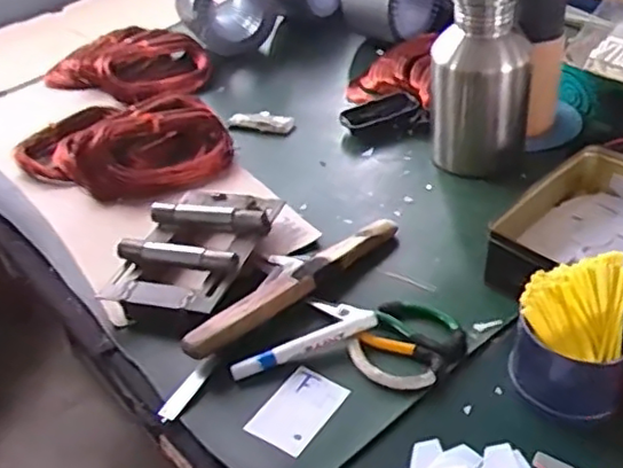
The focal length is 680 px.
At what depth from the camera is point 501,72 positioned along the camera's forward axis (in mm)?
804

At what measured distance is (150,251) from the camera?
72.7 cm

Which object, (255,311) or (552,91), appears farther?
(552,91)

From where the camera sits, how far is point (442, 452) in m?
0.555

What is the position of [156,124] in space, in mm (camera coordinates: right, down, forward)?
(-213, -151, 952)

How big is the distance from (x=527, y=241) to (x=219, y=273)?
329 mm

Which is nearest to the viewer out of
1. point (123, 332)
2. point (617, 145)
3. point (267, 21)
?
point (123, 332)

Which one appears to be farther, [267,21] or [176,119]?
[267,21]

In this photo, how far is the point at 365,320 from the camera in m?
0.656

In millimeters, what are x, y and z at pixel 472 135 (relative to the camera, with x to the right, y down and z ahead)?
(203, -123, 853)

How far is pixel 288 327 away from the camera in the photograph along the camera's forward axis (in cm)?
67.5

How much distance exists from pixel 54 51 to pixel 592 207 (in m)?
1.107

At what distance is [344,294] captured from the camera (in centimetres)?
72.4

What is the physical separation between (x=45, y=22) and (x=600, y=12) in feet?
3.274

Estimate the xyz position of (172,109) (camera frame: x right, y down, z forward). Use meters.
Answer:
(-0.194, -0.174, 0.967)

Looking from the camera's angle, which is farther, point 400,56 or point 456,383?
point 400,56

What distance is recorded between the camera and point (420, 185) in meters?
0.869

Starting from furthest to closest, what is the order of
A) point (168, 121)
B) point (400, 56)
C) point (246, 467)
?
point (400, 56)
point (168, 121)
point (246, 467)

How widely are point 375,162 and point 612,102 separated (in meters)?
0.321

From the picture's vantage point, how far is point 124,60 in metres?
1.178

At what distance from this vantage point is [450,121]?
0.854m

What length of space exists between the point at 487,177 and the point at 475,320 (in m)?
0.273

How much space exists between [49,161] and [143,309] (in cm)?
37.3
